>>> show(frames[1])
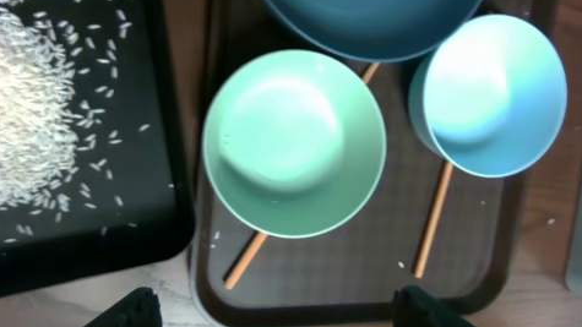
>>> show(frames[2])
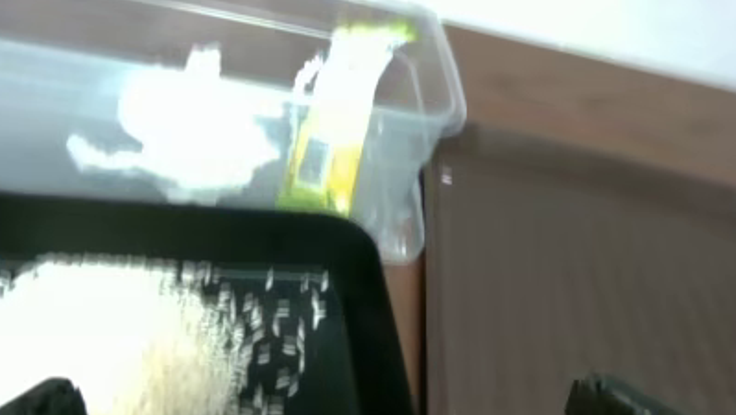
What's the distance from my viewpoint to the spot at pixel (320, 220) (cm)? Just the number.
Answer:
30.9
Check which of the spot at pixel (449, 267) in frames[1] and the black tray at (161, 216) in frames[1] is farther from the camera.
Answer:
spot at pixel (449, 267) in frames[1]
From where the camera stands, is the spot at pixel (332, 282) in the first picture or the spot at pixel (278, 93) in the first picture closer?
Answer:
spot at pixel (278, 93) in the first picture
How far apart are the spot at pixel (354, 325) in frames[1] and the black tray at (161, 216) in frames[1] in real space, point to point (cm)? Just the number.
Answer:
18.6
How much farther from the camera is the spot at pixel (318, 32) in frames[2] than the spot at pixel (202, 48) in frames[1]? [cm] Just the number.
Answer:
11.1
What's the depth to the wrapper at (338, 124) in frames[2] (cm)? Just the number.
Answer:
28.6
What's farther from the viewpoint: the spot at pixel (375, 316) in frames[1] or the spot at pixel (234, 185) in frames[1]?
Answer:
spot at pixel (375, 316) in frames[1]
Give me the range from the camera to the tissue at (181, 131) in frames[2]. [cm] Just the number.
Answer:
29.1
